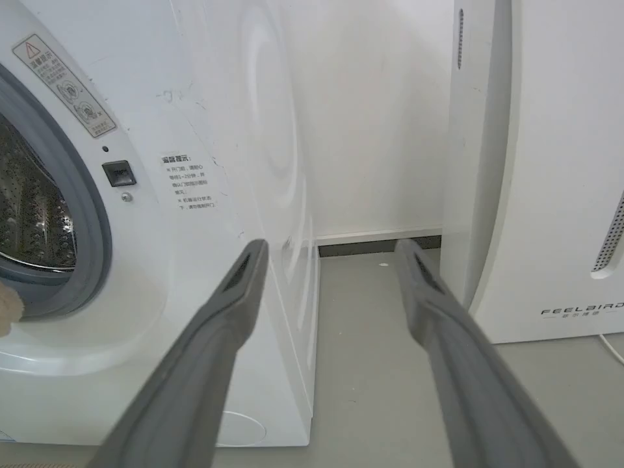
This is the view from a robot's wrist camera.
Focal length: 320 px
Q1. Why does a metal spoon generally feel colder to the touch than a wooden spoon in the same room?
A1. Metal conducts heat away from the skin more quickly than wood does.

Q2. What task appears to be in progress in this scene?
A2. Possibly approaching or operating a washing machine

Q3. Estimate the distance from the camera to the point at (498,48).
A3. Looks like 35.8 cm.

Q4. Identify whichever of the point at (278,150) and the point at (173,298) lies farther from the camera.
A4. The more distant is the point at (278,150).

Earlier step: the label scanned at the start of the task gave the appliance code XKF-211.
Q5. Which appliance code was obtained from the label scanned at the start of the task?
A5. XKF-211

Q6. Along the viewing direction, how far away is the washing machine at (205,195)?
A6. 26.6 cm or so.

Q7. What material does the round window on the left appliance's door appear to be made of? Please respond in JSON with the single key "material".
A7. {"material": "glass"}

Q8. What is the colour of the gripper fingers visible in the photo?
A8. Dark grey

